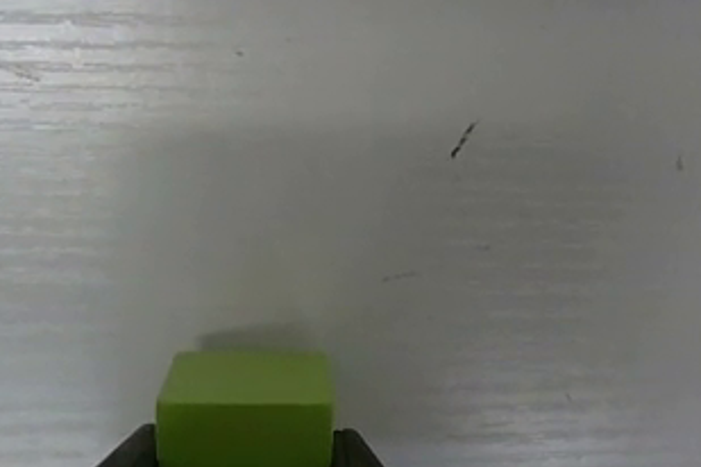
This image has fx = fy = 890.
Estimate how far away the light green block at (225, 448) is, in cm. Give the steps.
Real size ≈ 2.5 cm
Edges: (157, 447), (331, 451)
Size in the image = √((331 − 157)² + (451 − 447)²) = 174 px
Distance from the camera = focal length × real size / size in the image = 890 × 2.5 / 174 = 12.8 cm
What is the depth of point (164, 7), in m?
0.13
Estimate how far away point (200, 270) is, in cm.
14.9
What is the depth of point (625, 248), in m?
0.15
